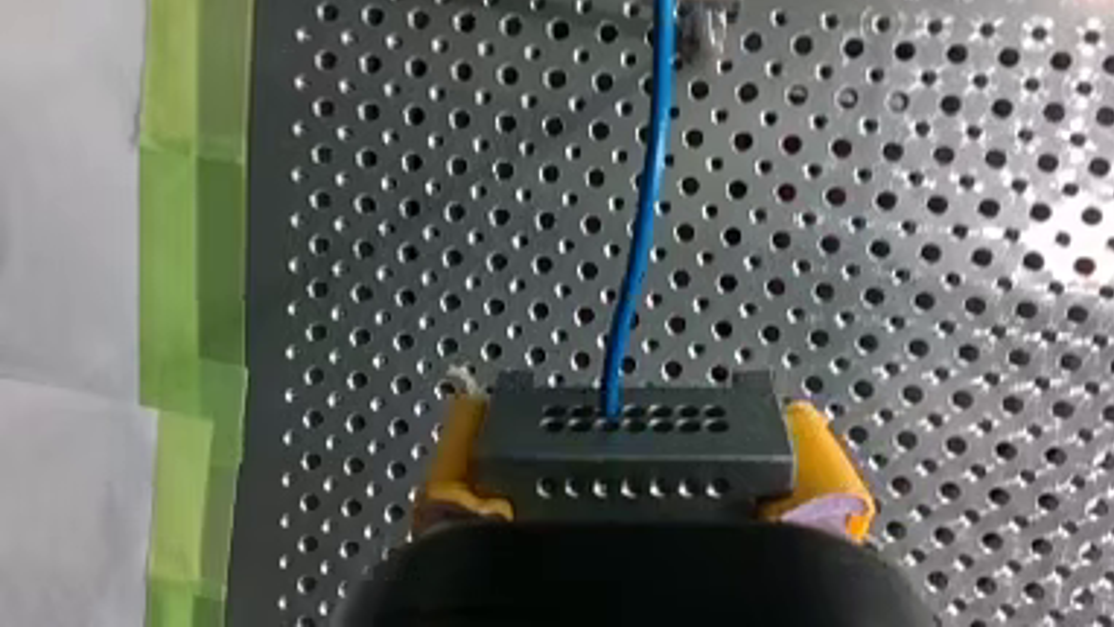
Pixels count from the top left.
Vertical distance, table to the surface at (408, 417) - 0.0 centimeters
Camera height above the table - 37.2 centimeters
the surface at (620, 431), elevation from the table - 26.3 centimeters
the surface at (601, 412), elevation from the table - 26.0 centimeters
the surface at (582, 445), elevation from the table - 26.7 centimeters
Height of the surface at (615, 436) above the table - 26.4 centimeters
